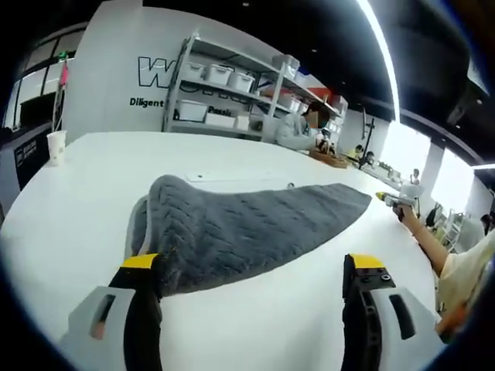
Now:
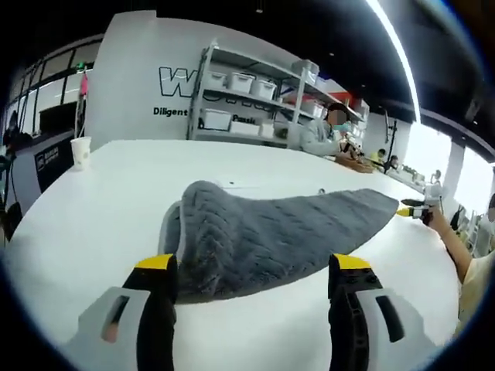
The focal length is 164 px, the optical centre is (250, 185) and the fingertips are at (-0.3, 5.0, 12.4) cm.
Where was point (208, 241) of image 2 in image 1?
[170, 236]
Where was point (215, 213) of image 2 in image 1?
[177, 208]
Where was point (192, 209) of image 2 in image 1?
[157, 204]
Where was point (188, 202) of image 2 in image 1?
[154, 197]
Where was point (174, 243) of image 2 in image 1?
[140, 238]
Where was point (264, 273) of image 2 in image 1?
[224, 267]
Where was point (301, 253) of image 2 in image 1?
[263, 248]
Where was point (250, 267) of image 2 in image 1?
[211, 261]
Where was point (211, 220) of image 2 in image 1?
[174, 215]
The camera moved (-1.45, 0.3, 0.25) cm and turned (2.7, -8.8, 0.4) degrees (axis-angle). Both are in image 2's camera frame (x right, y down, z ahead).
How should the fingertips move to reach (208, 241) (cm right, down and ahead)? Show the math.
In image 1: (170, 236)
Lens distortion: too large to triangulate
Depth by eye ≈ 14.5 cm
Right of the camera ≈ -4.0 cm
Down from the camera ≈ 5.4 cm
From the fingertips = (right, down, depth) - fingertips = (-4.0, 5.4, 14.5) - (-0.3, 5.0, 12.4) = (-3.7, 0.4, 2.1) cm
Between the fingers? no
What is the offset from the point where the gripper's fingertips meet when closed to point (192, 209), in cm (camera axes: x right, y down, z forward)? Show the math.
In image 1: (157, 204)
Lens distortion: too large to triangulate
Depth by eye ≈ 17.5 cm
Right of the camera ≈ -6.6 cm
Down from the camera ≈ 2.8 cm
From the fingertips = (right, down, depth) - fingertips = (-6.6, 2.8, 17.5) - (-0.3, 5.0, 12.4) = (-6.3, -2.2, 5.1) cm
Between the fingers? no
